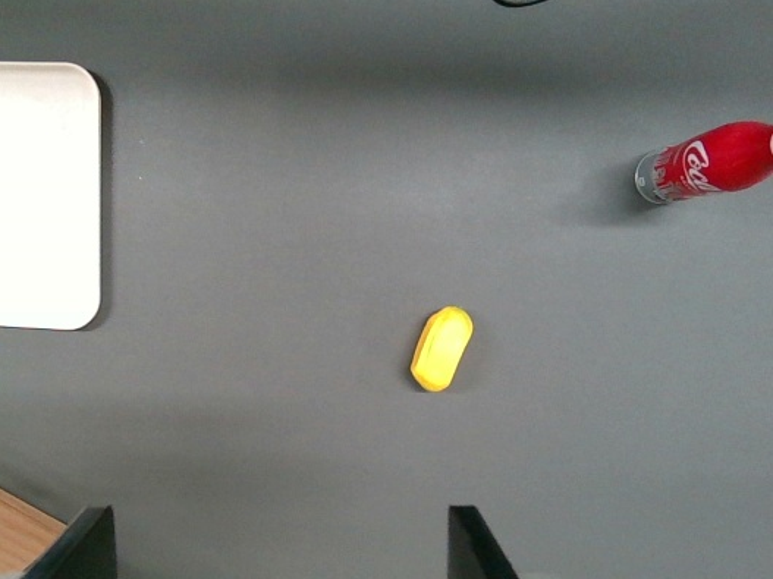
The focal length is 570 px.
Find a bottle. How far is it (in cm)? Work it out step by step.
Position in the image: (725, 160)
Opposite edges: (700, 135), (711, 193)
Apparent span = √((711 − 700)² + (193 − 135)²) = 59 px
Actual span ≈ 4.6 cm
Depth = focal length × actual span ÷ apparent span = 570 × 4.6 ÷ 59 = 44.4 cm
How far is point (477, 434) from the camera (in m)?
0.571
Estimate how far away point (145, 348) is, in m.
0.582
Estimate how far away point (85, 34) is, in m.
0.549
